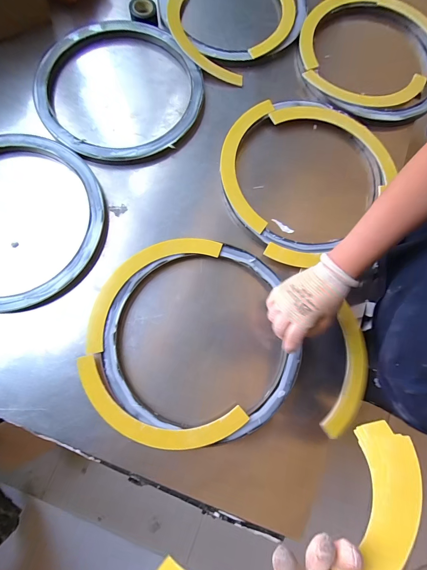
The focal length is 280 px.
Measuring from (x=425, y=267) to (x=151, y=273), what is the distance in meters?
0.41

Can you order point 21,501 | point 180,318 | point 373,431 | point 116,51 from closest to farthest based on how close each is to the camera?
1. point 373,431
2. point 180,318
3. point 116,51
4. point 21,501

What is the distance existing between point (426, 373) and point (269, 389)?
0.731 feet

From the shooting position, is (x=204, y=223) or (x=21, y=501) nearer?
(x=204, y=223)

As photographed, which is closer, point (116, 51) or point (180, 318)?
point (180, 318)

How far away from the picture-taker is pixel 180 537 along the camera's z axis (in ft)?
3.49

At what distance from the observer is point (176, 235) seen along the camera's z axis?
53.7 cm

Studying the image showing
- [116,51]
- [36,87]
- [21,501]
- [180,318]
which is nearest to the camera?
[180,318]

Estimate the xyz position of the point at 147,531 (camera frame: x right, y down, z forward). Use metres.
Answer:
(-0.247, 0.926, 1.065)

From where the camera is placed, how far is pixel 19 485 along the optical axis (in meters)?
1.08

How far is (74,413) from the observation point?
1.520 feet

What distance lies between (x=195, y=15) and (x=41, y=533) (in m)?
1.73

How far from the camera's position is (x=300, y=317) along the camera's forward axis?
1.312ft

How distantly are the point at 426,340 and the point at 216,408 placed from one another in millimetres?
318

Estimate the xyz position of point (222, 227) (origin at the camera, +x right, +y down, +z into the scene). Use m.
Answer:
(0.016, -0.111, 0.540)

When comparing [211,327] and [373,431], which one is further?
[211,327]

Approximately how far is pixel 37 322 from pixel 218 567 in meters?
1.12

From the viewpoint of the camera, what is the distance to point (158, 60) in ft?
2.07

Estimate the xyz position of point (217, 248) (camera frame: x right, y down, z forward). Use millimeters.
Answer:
(7, -66, 513)

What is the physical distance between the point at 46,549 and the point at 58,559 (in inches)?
2.42

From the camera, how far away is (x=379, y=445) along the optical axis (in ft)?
1.03

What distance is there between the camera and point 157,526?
1.07 metres

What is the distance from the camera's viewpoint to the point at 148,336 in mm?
493
